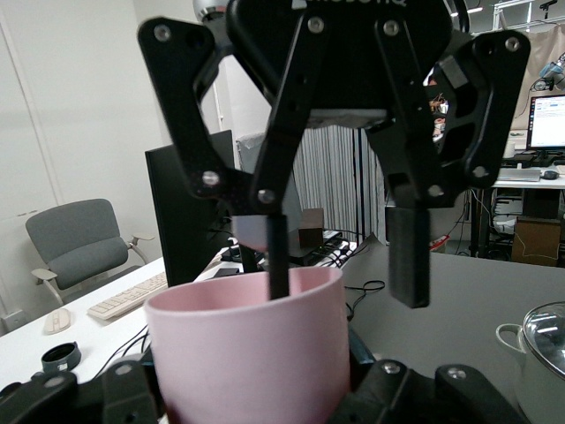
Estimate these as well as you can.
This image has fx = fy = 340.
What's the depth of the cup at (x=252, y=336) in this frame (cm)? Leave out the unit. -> 9.3
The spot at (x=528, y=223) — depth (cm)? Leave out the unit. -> 230.6
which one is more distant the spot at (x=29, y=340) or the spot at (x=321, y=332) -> spot at (x=29, y=340)
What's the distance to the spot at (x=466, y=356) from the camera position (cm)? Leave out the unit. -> 67.3
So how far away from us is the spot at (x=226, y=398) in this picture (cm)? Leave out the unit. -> 9.5
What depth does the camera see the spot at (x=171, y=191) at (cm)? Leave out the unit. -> 72.6
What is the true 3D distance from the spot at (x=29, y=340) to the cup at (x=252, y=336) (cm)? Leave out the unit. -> 110.3
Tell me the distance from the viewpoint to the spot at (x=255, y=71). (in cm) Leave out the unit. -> 12.6
